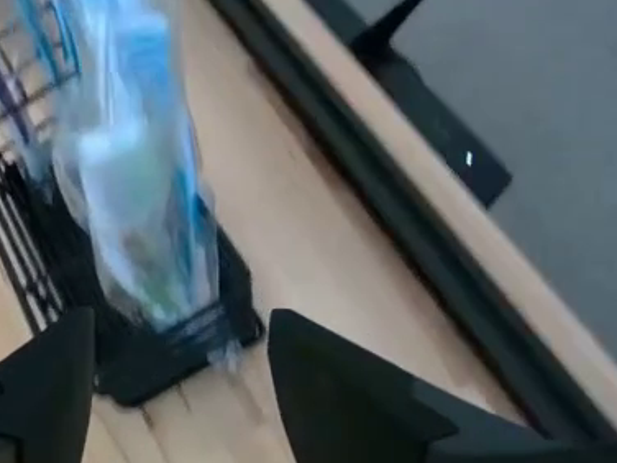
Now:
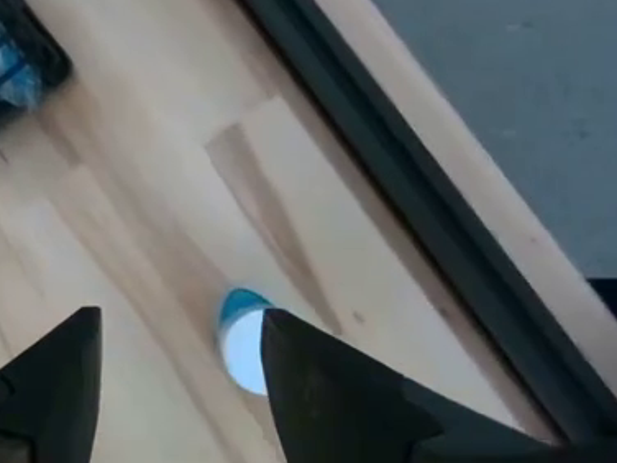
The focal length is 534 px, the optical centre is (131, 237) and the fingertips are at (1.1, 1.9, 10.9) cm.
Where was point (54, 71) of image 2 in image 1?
[250, 337]
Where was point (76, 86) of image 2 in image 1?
[262, 345]
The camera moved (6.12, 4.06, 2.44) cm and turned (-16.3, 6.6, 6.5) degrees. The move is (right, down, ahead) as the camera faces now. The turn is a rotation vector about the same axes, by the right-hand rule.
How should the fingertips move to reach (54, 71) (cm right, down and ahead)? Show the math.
In image 1: (250, 337)
Lens distortion: small
With the camera's turn undone = (250, 337) rotated by (16.3, -6.6, -6.5) degrees = (187, 173)
Disparity in x = 187 − 54 = 133 px
Pixels from centre = 187 − 131 = 56 px
Depth = (focal length × move right − pixels from centre × move ahead) / disparity = (534 × 6.12 − 56 × 2.44) / 133 = (3268.08 − 136.64) / 133 = 3131.44 / 133 = 23.5 cm
Right of the camera = (x − centre x) × depth / focal length = (54 − 131) × 23.5 / 534 = -3.4 cm
Down from the camera = (y − centre y) × depth / focal length = (71 − 237) × 23.5 / 534 = -7.3 cm
Offset = (right, down, depth) − fingertips = (-3.4, -7.3, 23.5) − (1.1, 1.9, 10.9) = (-4.5, -9.2, 12.6) cm
Would the fingertips close on that exact spot? no
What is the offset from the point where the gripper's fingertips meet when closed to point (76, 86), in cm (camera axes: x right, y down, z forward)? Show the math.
In image 1: (262, 345)
Lens distortion: small
With the camera's turn undone = (262, 345) rotated by (16.3, -6.6, -6.5) degrees = (199, 180)
Disparity in x = 199 − 76 = 123 px
Pixels from centre = 199 − 131 = 68 px
Depth = (focal length × move right − pixels from centre × move ahead) / disparity = (534 × 6.12 − 68 × 2.44) / 123 = (3268.08 − 165.92) / 123 = 3102.16 / 123 = 25.2 cm
Right of the camera = (x − centre x) × depth / focal length = (76 − 131) × 25.2 / 534 = -2.6 cm
Down from the camera = (y − centre y) × depth / focal length = (86 − 237) × 25.2 / 534 = -7.1 cm
Offset = (right, down, depth) − fingertips = (-2.6, -7.1, 25.2) − (1.1, 1.9, 10.9) = (-3.7, -9.0, 14.3) cm
Would the fingertips close on that exact spot? no
